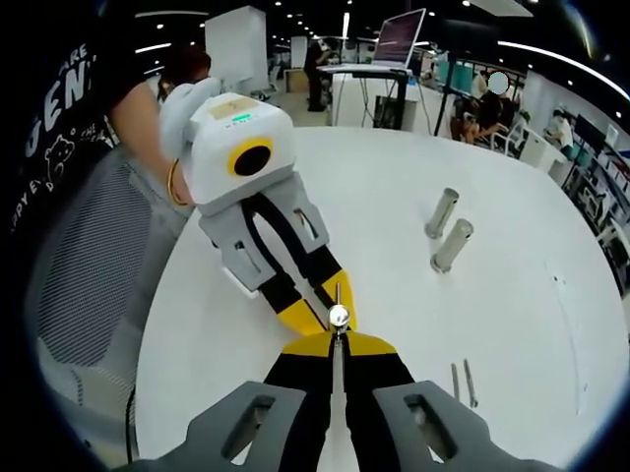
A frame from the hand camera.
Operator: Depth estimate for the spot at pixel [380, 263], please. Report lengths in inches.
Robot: Somewhere near 8.5 in.
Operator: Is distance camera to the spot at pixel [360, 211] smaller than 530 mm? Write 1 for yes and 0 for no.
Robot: 1
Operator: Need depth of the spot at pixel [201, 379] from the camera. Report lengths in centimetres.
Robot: Its depth is about 12.9 cm.
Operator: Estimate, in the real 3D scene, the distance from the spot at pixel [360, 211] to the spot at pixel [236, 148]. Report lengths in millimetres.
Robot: Approximately 200 mm.
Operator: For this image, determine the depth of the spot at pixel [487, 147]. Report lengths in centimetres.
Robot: 144.2 cm from the camera.
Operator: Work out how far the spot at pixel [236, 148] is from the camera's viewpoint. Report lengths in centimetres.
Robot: 8.7 cm or so.
